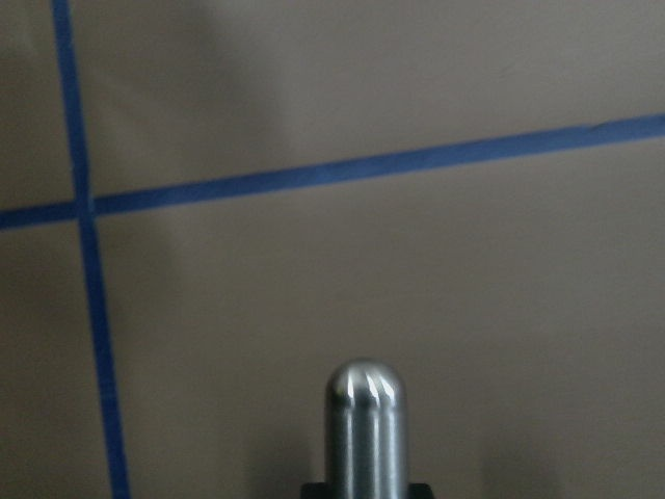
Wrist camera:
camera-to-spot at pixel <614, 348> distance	7.8 in
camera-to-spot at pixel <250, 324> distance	8.8 in
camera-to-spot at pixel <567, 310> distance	7.9 in
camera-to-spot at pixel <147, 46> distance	9.1 in
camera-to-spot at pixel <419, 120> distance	8.3 in
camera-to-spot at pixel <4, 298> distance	9.5 in
